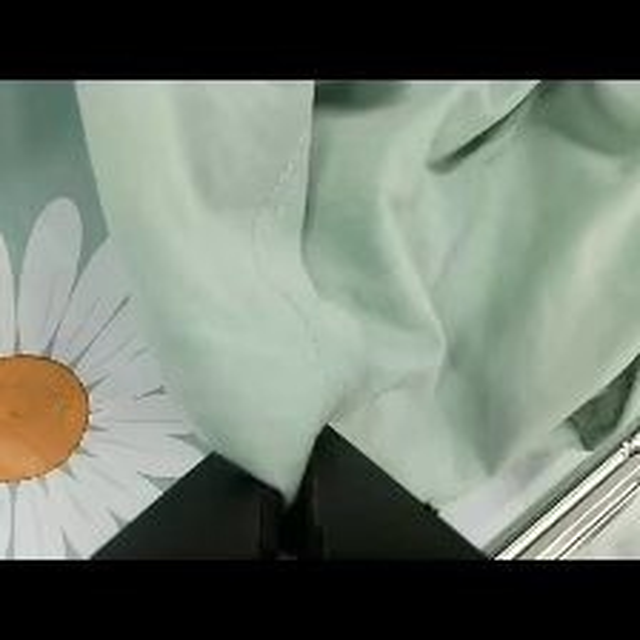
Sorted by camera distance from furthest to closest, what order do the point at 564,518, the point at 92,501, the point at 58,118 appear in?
1. the point at 564,518
2. the point at 92,501
3. the point at 58,118

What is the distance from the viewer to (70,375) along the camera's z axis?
194 mm

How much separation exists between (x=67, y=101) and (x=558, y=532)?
11.58 inches

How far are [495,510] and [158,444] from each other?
17.3 cm

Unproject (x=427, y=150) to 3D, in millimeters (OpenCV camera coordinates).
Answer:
(43, -61, 231)

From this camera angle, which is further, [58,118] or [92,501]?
[92,501]

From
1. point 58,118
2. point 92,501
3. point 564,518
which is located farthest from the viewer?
point 564,518

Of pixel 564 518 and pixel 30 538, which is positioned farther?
pixel 564 518

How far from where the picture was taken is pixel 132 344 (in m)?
0.20

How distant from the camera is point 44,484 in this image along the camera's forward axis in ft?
0.66

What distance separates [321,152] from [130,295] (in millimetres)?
73

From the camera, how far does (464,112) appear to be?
0.23 meters

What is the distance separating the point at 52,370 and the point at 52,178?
0.172ft

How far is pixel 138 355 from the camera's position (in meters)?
0.20

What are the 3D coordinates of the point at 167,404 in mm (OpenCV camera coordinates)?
(-41, 23, 213)

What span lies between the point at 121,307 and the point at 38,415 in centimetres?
3.8

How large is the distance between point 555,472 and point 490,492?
44mm

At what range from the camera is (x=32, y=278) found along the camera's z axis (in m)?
0.18

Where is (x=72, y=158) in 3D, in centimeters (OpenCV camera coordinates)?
(-5.8, -4.5, 17.8)

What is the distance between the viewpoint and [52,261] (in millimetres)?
183

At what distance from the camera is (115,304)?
7.70 inches

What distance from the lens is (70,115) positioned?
0.17 metres
